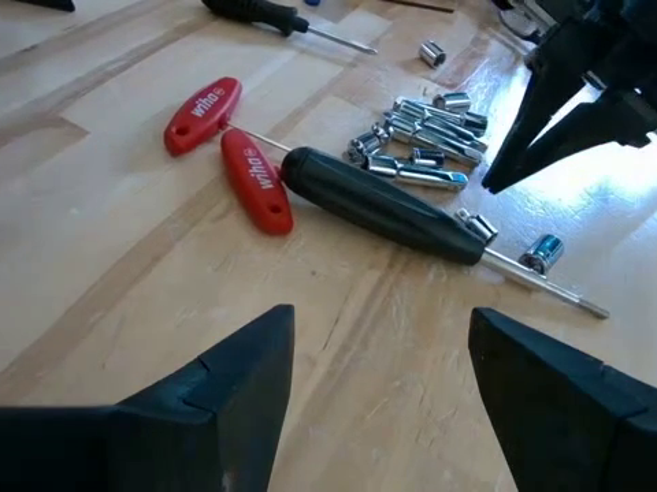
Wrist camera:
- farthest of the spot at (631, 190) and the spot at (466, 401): The spot at (631, 190).
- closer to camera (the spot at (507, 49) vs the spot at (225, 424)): The spot at (225, 424).
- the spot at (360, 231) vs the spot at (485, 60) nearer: The spot at (360, 231).
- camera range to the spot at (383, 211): 240 mm.
